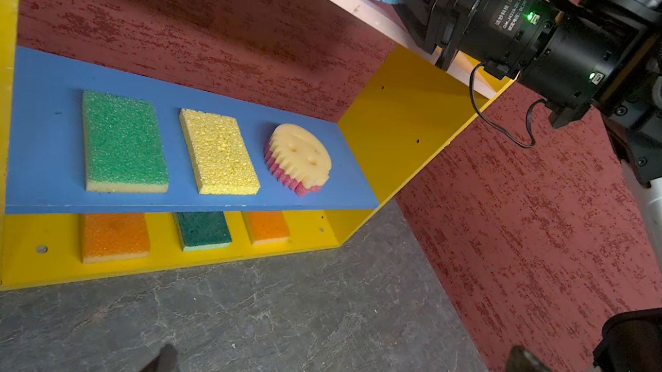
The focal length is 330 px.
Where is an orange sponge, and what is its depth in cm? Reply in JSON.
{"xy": [114, 235], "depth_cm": 40.9}
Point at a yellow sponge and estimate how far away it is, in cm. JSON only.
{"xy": [225, 172], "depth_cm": 40.6}
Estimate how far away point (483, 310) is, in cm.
82.6
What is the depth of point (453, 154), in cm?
90.6
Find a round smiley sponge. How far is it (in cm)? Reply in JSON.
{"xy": [299, 162], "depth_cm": 47.4}
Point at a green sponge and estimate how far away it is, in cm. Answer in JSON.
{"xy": [124, 156], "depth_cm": 33.3}
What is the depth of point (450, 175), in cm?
90.8
